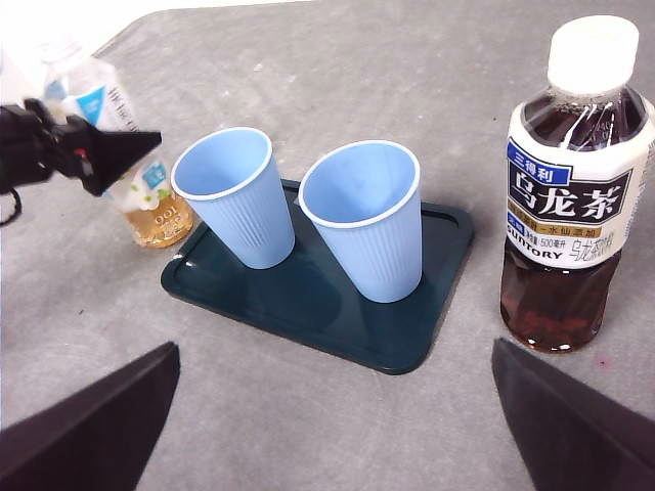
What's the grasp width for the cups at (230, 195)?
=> 7.1 centimeters.
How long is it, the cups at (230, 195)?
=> 11.8 centimeters.
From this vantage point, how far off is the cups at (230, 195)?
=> 33.9 centimeters.
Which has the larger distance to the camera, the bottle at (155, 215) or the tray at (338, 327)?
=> The bottle.
